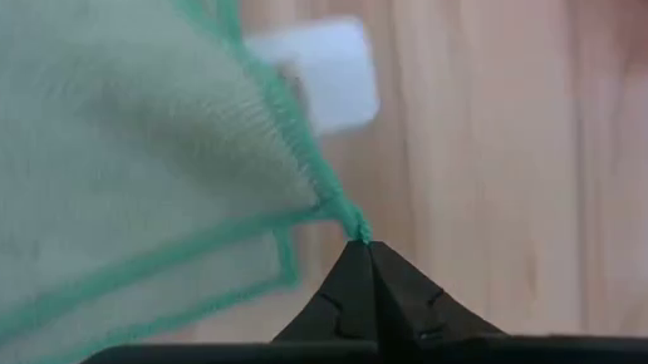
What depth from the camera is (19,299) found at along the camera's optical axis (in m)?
0.111

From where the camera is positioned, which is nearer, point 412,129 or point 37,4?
point 37,4

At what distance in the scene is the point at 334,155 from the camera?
0.138 metres

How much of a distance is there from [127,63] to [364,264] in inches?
3.33

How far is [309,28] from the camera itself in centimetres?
13.4

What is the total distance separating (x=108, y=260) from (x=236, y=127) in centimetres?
5.3

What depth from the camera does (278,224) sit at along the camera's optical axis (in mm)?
132

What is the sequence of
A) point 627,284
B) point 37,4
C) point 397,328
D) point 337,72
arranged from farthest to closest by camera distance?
point 627,284, point 337,72, point 37,4, point 397,328

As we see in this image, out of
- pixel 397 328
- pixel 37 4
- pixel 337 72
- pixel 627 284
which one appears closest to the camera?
pixel 397 328

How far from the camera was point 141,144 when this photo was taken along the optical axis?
11.7cm

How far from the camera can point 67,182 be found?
4.46 inches

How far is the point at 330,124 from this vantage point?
137mm

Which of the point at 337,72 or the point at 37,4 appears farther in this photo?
the point at 337,72

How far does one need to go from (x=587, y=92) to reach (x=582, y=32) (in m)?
0.025

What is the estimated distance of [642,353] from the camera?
0.035 m

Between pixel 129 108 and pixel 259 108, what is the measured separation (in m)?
0.036

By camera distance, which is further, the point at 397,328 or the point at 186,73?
the point at 186,73

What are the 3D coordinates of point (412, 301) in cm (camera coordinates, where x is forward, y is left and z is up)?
(7.1, -1.5, -2.1)

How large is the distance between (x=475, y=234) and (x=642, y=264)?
9.1 cm

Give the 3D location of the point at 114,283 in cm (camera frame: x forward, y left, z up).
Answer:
(11.8, 6.1, -3.0)

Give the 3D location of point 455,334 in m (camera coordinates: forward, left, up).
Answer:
(0.060, -0.019, -0.023)

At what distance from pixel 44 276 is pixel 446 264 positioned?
13.0 centimetres

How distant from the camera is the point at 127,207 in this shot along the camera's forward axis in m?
0.118
